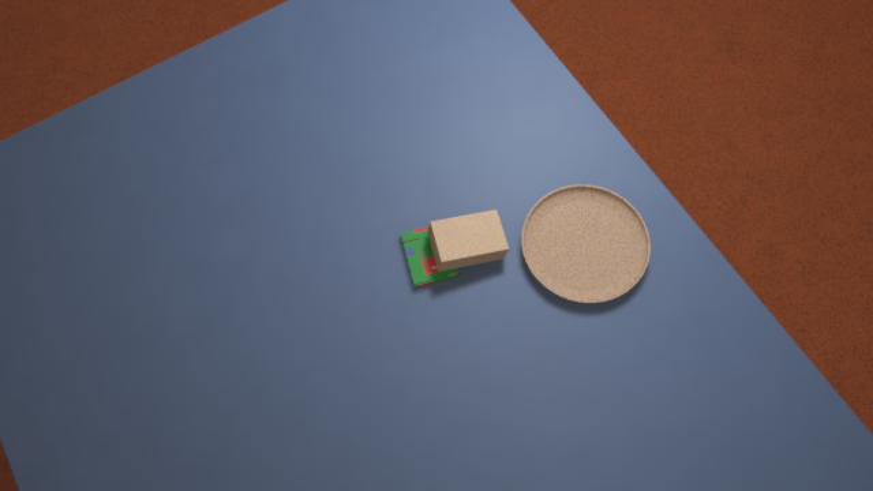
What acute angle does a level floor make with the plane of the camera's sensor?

22 degrees

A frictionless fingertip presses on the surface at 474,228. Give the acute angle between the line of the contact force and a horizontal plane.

82 degrees

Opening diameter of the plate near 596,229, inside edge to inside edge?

17.3 cm

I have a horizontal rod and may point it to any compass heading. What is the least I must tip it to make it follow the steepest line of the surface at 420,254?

0 degrees

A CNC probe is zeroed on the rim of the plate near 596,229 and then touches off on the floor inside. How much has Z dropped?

1.2 cm

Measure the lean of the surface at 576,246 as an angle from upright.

90 degrees

